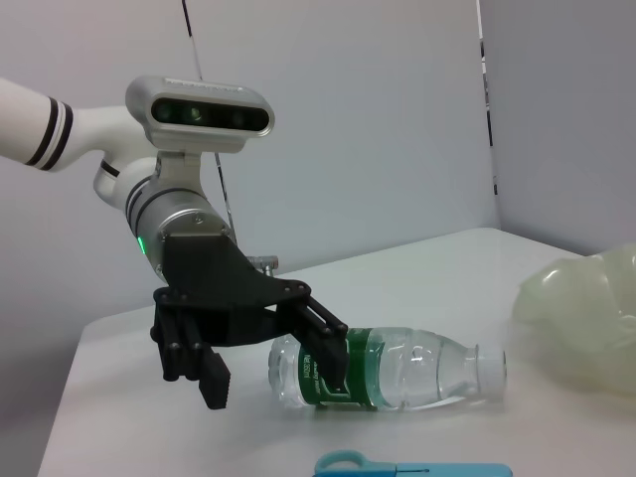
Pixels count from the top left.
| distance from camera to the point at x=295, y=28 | 811 millimetres |
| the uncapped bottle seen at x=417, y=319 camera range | Not in view |
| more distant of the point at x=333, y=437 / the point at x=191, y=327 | The point at x=333, y=437 |
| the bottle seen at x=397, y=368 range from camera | 442 millimetres |
